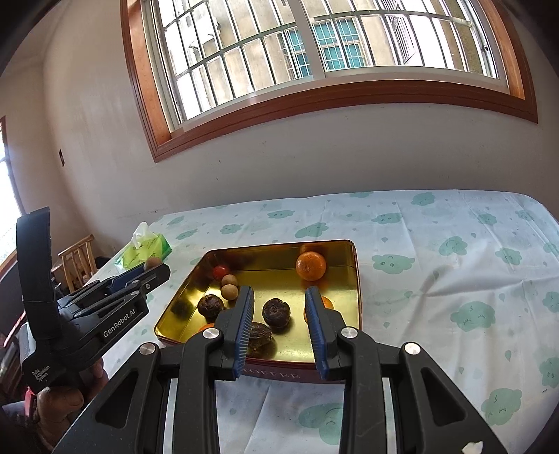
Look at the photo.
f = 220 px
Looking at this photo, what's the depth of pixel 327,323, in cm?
8.5 centimetres

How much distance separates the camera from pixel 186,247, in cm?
50.1 centimetres

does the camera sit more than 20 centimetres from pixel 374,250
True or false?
true

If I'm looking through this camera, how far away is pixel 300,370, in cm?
15.8 centimetres

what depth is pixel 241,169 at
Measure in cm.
72.3 centimetres

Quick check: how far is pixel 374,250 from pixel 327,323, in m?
0.271 metres

